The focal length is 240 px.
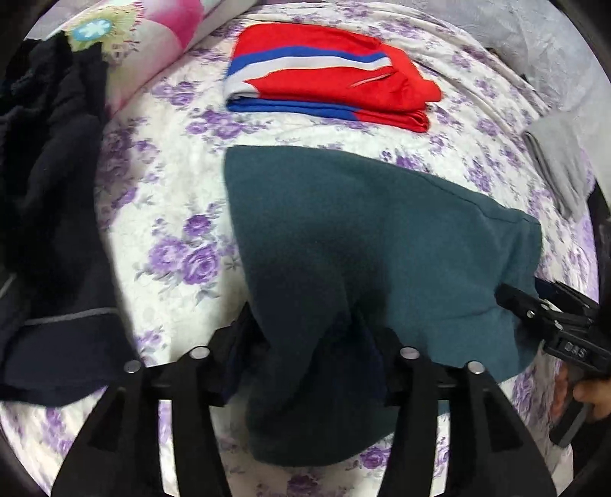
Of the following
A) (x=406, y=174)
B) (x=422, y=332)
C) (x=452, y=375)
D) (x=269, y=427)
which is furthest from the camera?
(x=406, y=174)

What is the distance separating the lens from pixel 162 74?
14.3 cm

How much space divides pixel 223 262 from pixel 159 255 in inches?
1.49

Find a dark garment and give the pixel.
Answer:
[49,214]

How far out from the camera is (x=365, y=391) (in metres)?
0.098

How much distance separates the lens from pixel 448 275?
0.128 meters

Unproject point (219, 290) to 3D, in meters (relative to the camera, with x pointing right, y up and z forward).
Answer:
(-0.043, -0.020, 0.112)

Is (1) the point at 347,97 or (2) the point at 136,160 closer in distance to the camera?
(2) the point at 136,160

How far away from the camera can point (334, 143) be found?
0.544 feet

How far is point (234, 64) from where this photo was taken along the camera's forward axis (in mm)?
184

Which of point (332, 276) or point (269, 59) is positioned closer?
point (332, 276)

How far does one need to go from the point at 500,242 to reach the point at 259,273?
0.603ft

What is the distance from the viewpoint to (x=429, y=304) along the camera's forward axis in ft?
0.398

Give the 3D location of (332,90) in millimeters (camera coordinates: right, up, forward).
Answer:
(27, 153, 183)

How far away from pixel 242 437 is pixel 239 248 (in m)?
0.098

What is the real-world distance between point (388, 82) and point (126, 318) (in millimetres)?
322

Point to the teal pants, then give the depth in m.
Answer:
(363,237), 0.122 m

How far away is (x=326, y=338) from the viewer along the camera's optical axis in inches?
4.06

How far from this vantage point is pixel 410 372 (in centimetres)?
6.3
